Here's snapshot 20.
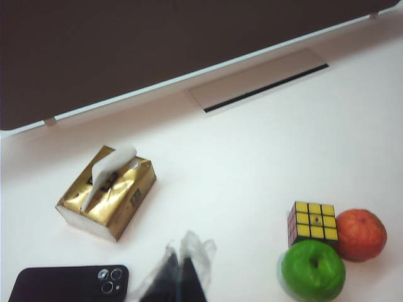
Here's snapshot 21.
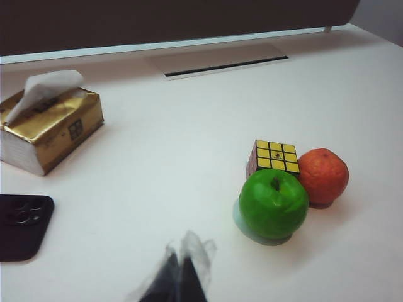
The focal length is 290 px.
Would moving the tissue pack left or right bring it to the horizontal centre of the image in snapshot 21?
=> right
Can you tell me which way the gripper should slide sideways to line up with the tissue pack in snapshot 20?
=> left
